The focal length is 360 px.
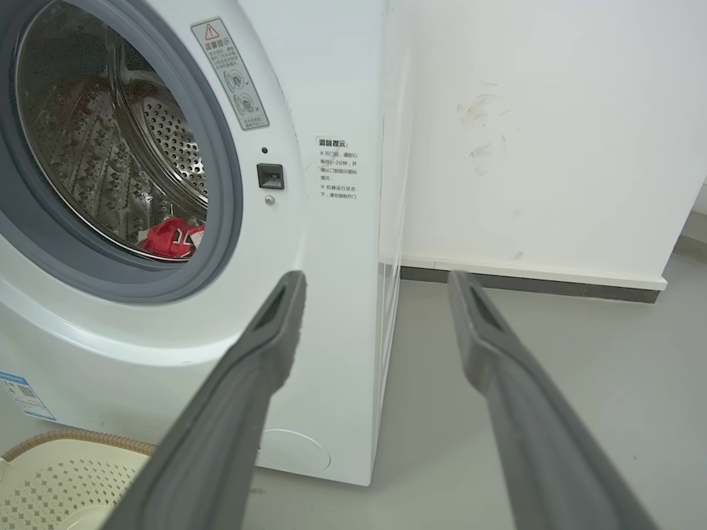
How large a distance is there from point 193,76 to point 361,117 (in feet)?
0.48

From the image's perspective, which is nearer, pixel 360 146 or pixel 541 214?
pixel 360 146

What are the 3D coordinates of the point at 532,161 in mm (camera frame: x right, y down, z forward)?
(411, -239, 814)

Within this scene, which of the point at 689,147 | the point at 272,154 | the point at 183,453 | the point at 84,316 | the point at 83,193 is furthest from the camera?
the point at 689,147

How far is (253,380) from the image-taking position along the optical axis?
0.255ft

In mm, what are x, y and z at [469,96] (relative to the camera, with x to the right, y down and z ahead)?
(253, -368, 776)

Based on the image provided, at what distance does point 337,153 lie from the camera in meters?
0.28

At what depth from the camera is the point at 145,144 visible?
2.499 feet

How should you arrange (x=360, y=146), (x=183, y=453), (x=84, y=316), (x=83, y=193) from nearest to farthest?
(x=183, y=453) < (x=360, y=146) < (x=84, y=316) < (x=83, y=193)

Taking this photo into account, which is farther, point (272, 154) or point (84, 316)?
point (84, 316)

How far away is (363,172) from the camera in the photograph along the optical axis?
28.7 centimetres

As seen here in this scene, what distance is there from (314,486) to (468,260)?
653 mm

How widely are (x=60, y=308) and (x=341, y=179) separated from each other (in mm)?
440

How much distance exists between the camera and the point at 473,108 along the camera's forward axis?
786mm

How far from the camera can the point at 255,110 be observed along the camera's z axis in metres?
0.30

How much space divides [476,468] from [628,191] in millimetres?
701

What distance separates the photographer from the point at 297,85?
26.3 cm

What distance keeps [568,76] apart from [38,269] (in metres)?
0.96

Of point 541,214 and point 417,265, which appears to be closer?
point 541,214

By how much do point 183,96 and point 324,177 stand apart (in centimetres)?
13.3

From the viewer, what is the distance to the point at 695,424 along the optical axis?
618 mm

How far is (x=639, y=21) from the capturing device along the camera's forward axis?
64.1 centimetres

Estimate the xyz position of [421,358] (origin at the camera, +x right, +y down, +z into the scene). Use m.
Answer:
(0.149, 0.204, 0.793)
